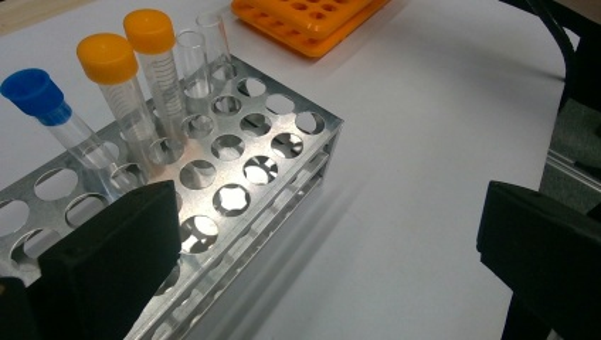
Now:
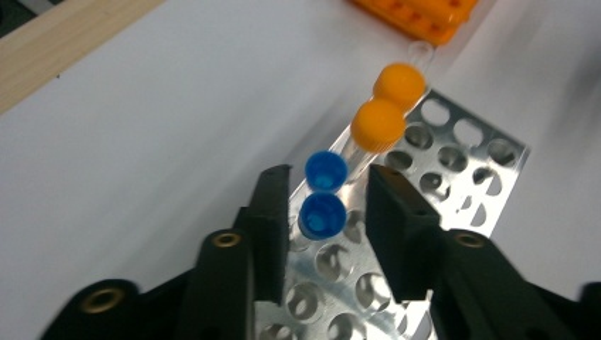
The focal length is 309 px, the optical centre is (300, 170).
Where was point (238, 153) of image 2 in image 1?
hidden
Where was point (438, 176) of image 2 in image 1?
[236, 138]
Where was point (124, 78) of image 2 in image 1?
out of view
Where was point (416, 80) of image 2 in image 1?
[159, 21]
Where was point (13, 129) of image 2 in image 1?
out of view
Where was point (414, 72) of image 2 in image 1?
[160, 16]
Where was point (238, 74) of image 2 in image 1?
hidden
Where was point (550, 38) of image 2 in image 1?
[429, 58]
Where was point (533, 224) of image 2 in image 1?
[393, 216]
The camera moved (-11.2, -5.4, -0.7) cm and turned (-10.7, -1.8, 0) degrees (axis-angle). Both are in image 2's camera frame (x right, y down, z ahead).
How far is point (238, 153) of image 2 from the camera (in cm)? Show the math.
Same point in image 1: hidden, so can't triangulate
Depth ≈ 25.3 cm
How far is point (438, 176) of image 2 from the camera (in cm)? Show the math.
Same point in image 1: (236, 138)
Lens distortion: small
With the camera's turn undone = (236, 138) rotated by (10.7, 1.8, 0) degrees = (244, 78)
Parallax in x = 244 - 438 = -194 px
Pixels from centre = 244 - 300 = -56 px
Depth = (focal length · move right - pixels from centre · move ahead) / parallax = (309 · (-11.2) - (-56) · (-0.7)) / (-194) = (-3460.8 - 39.2) / (-194) = -3500 / (-194) = 18.0 cm
